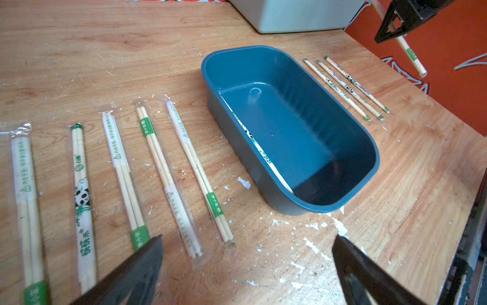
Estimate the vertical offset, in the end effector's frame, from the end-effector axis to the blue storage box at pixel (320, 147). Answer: down 1.5 in
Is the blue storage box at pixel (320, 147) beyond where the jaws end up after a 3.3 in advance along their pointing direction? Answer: yes
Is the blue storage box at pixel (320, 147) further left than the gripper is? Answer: no
